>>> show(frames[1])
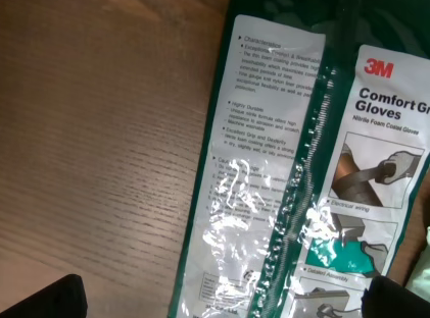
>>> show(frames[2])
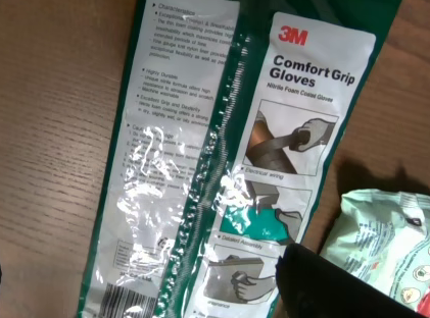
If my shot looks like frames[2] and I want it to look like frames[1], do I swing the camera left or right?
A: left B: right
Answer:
A
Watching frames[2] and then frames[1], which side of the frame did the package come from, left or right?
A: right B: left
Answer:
B
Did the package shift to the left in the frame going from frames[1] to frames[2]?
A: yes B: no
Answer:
A
